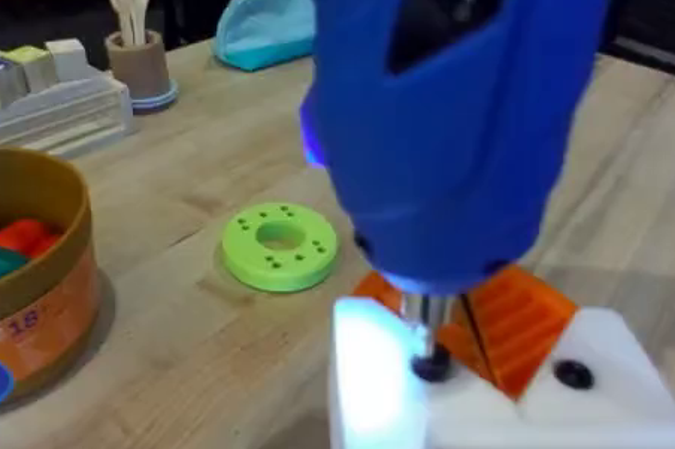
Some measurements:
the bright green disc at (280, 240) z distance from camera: 43.2 cm
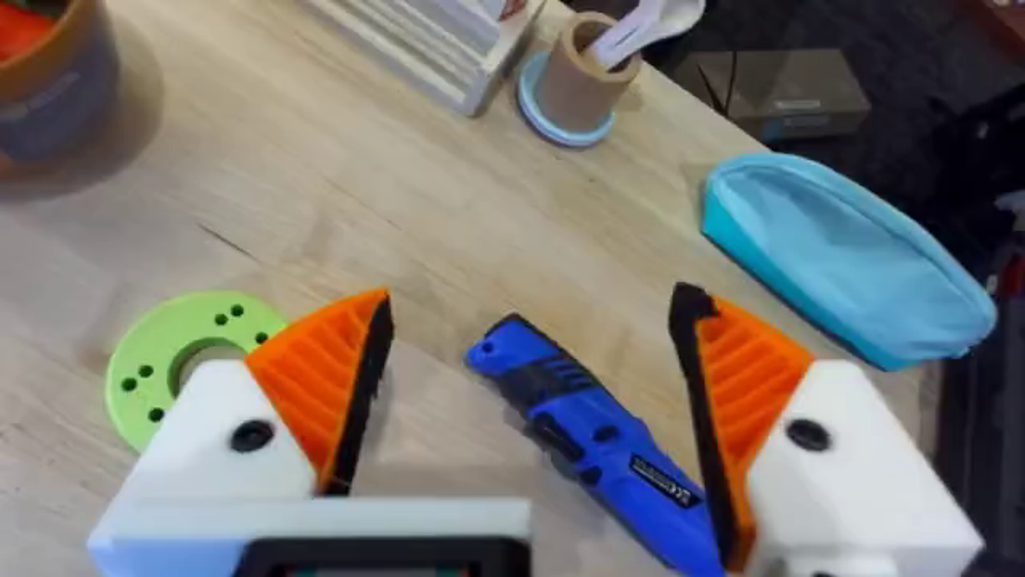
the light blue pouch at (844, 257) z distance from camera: 42.5 cm
